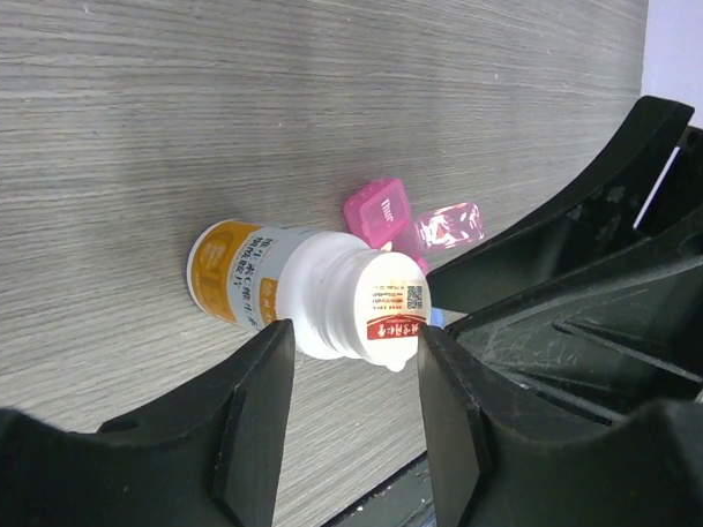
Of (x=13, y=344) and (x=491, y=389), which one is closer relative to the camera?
(x=491, y=389)

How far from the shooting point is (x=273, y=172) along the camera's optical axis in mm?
260

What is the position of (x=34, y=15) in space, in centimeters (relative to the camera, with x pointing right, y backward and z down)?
(-11.3, -17.9, -8.8)

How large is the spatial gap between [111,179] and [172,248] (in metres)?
0.039

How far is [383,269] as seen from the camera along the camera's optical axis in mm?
169

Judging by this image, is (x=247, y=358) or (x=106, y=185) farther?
(x=106, y=185)

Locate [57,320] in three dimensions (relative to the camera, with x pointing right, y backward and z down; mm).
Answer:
(-116, -197, 22)

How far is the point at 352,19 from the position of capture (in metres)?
0.283

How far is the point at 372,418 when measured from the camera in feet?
1.128

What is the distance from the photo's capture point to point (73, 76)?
0.190 meters

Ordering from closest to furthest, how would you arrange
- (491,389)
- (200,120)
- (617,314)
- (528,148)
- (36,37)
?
(491,389) < (617,314) < (36,37) < (200,120) < (528,148)

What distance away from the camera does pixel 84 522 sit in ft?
0.138

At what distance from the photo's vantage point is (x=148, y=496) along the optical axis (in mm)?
53

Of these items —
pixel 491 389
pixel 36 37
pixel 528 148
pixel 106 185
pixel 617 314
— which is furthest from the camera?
pixel 528 148

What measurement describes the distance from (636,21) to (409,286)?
0.628 meters

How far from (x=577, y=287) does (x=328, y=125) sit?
0.574ft

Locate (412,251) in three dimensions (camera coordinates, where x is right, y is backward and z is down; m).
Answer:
(0.040, -0.322, -0.007)

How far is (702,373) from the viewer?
0.155 metres

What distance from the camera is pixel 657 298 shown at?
0.157 meters

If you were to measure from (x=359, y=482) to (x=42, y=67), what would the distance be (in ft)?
0.984

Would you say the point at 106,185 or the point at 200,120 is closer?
the point at 106,185

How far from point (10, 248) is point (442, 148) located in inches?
10.67

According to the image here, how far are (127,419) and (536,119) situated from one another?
1.509ft
